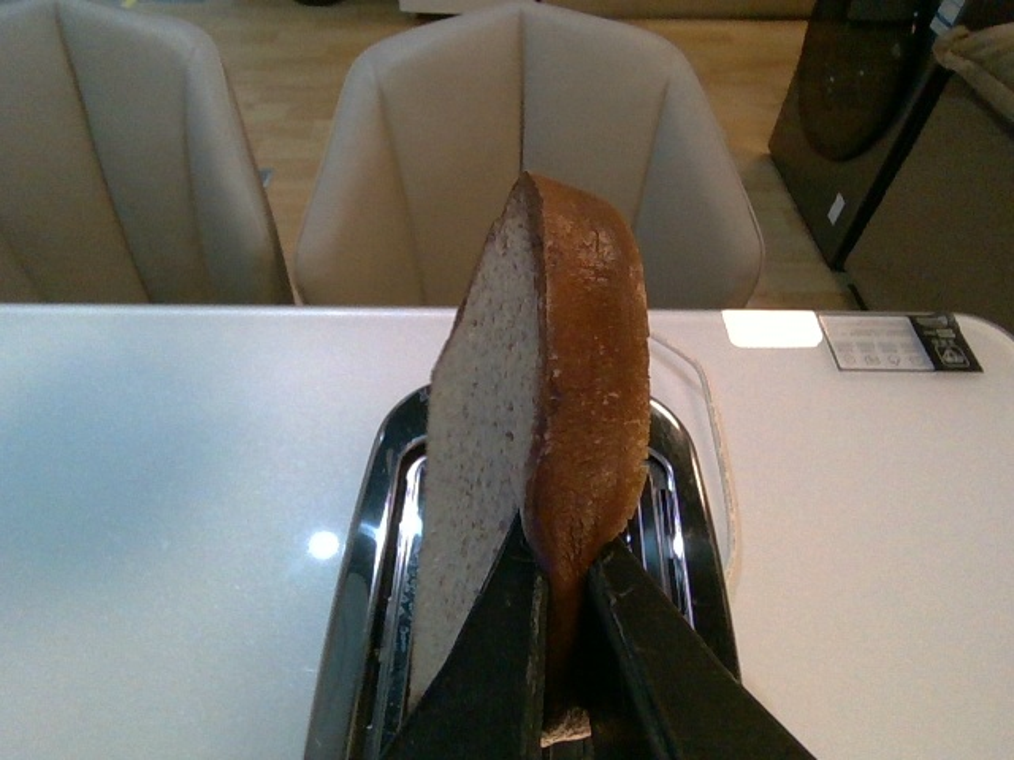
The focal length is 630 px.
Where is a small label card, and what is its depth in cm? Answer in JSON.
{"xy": [867, 341], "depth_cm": 58.8}
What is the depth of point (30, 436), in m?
0.515
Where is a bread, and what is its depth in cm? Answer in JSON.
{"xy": [536, 431], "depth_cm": 8.4}
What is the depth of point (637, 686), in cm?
6.5
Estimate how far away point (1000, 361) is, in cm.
58.0
